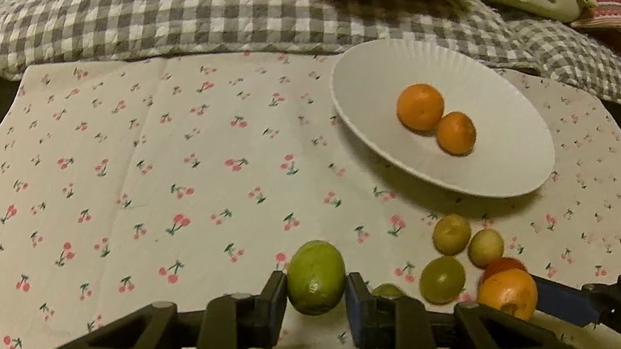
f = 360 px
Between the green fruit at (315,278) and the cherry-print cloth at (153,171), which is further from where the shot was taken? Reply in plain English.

Depth comparison of the cherry-print cloth at (153,171) and the green fruit at (315,278): the farther is the cherry-print cloth.

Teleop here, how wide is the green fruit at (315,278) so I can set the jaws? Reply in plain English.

Edge to edge, the green fruit at (315,278) spans 2.4 cm.

